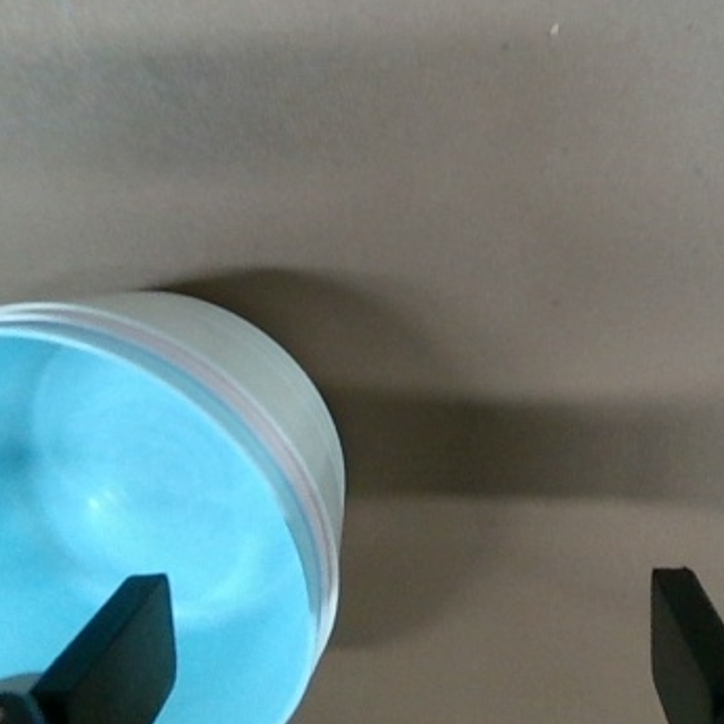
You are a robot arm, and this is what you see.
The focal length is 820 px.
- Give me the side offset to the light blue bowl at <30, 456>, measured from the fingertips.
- 4.3 inches left.
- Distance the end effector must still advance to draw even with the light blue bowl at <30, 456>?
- 2.4 inches.
